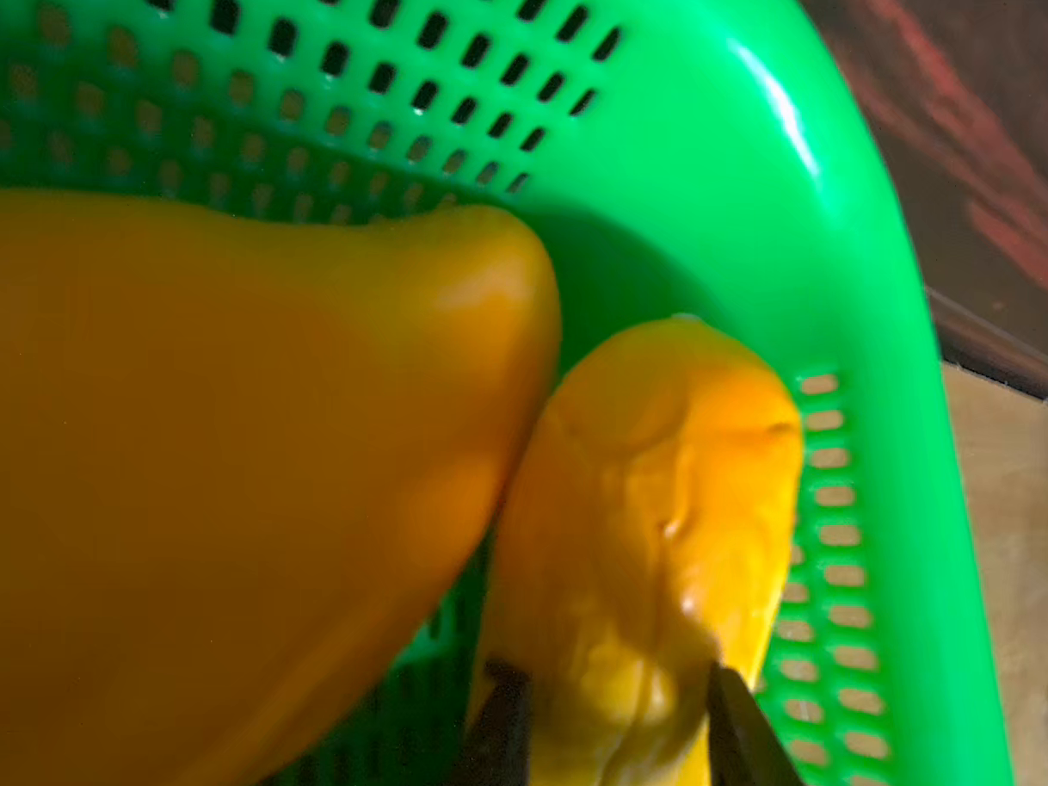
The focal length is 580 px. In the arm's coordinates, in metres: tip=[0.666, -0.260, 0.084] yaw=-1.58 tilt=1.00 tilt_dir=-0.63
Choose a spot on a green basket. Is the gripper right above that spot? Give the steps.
Green basket: pixel (292, 33)
Spot straight below the gripper: (609, 695)
Gap right in the image ≈ -0.059 m
Gap up in the image ≈ 0.088 m
Image right, in the arm's axes = (cos(yaw), sin(yaw)) = (cos(-1.58), sin(-1.58)) = (-0.009, -1.000)
Image up, in the arm's axes = (-sin(yaw), cos(yaw)) = (1.000, -0.009)
Move = gap right × image right + gap up × image up = -0.059 × (-0.009, -1.000) + 0.088 × (1.000, -0.009) = (0.089, 0.058) m
Goal = tip + move = (0.666, -0.260) + (0.089, 0.058) = (0.755, -0.202) m
Length of the move = √(0.089² + 0.058²) = 0.106 m
Lined up (within 0.02 m)? 0.106 ≥ 0.02, so no
